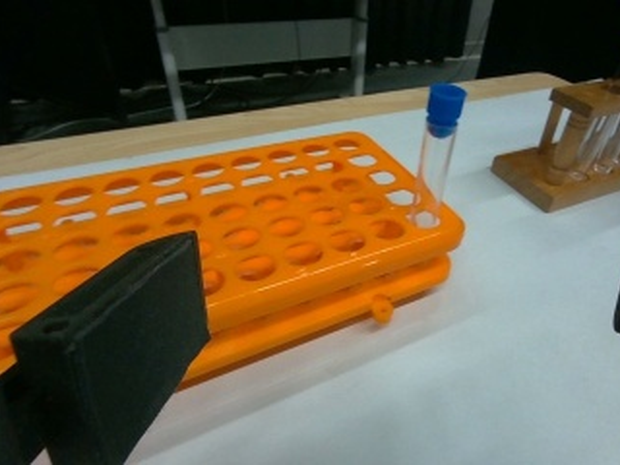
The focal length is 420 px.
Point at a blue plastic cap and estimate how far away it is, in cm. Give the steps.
Position in the image: (446, 101)
Opposite edges: (441, 125), (449, 84)
Apparent size = √((449 − 441)² + (125 − 84)²) = 42 px
True size ≈ 1.9 cm
Distance from the camera = focal length × true size ÷ apparent size = 420 × 1.9 ÷ 42 = 19.0 cm
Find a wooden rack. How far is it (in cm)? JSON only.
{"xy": [533, 169], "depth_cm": 34.2}
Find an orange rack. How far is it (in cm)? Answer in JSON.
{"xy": [316, 254], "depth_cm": 19.6}
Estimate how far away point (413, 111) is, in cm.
45.2
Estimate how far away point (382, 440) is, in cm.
17.8
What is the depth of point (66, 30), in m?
1.32
